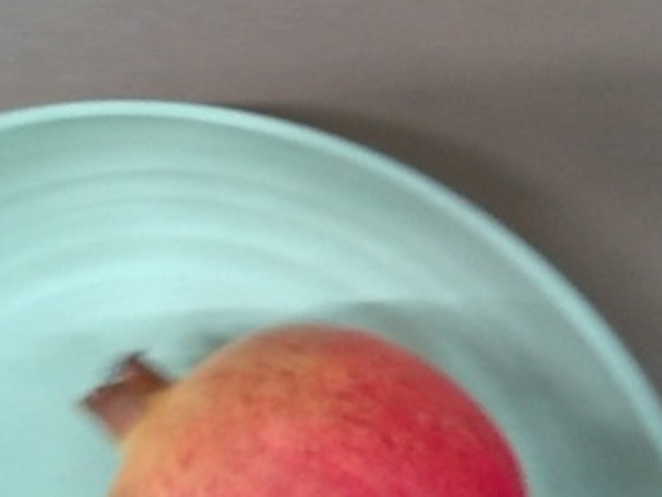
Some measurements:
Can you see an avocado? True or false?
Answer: False
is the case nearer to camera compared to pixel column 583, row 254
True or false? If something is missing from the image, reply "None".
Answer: None
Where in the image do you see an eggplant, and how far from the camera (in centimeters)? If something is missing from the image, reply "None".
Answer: None
